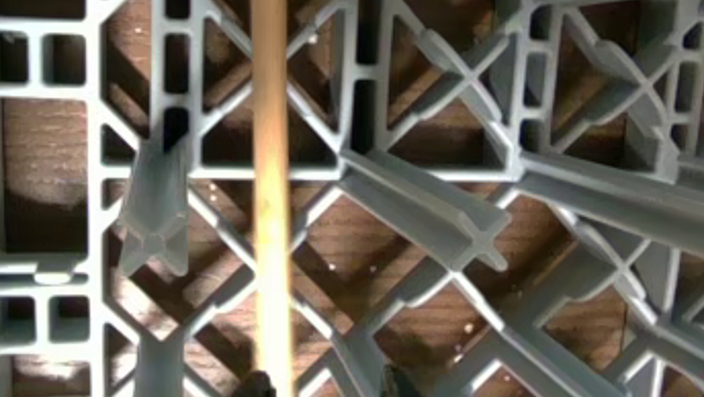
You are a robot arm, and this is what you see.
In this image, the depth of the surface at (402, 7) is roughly 18 centimeters.
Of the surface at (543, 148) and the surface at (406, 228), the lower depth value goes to the surface at (406, 228).
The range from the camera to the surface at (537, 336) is 20 centimeters.
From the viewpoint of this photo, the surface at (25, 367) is 18 centimeters away.
